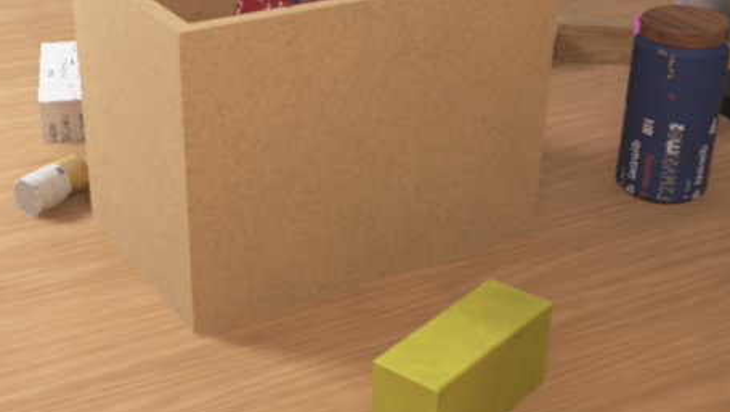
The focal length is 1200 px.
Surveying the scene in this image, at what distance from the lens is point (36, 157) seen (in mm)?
1082

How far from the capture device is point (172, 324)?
2.763 feet

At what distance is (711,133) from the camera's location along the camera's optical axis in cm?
100.5

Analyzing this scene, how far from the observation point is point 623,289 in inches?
35.51

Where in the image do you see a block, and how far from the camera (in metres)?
[459,375], 0.691 metres

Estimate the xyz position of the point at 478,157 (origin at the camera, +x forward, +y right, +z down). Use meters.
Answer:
(0.909, 0.085, -0.036)

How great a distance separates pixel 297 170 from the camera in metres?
0.823

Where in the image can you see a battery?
(52, 185)

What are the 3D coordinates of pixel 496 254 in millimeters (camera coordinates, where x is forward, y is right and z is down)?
(944, 102, 38)

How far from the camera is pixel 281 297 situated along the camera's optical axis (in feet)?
2.825

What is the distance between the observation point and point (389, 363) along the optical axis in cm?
69.8

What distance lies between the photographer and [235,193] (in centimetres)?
80.2
